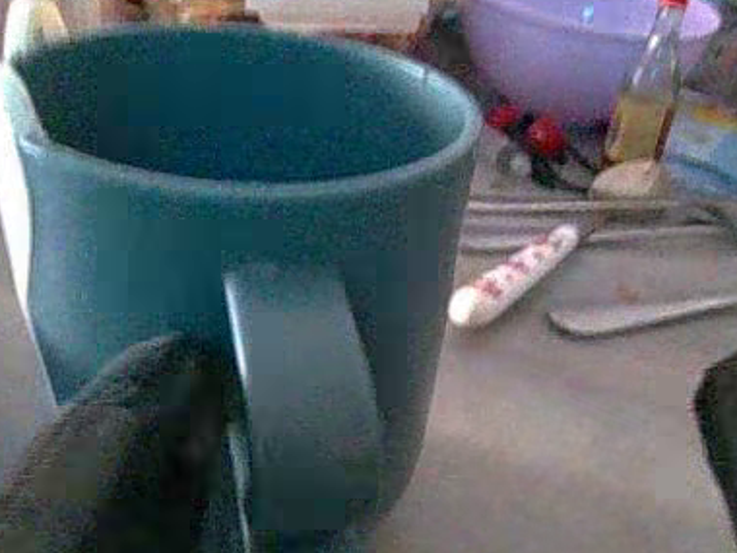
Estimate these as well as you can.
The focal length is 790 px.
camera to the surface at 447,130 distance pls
around 13.8 cm

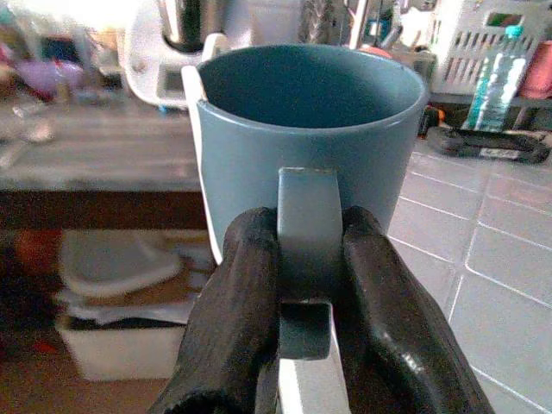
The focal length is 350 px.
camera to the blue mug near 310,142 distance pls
around 8.4 cm

